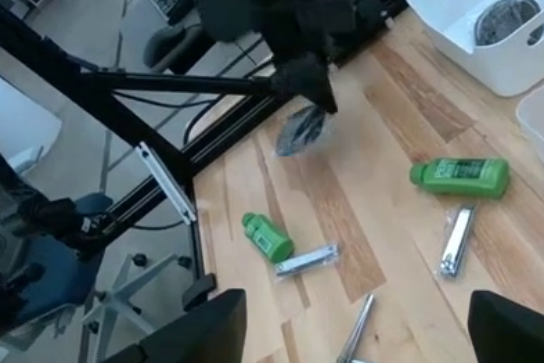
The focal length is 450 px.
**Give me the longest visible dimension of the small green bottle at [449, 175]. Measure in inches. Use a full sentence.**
The true length of the small green bottle at [449, 175], not its pixel size, is 4.0 in.

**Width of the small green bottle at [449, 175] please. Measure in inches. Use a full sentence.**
Side to side, the width of the small green bottle at [449, 175] is about 1.5 in.

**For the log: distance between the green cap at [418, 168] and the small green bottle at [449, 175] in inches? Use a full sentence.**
In the real scene, the green cap at [418, 168] and the small green bottle at [449, 175] are separated by 1.6 in, point to point.

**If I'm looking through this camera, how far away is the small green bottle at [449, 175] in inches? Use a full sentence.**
The depth of the small green bottle at [449, 175] is 17.8 in.

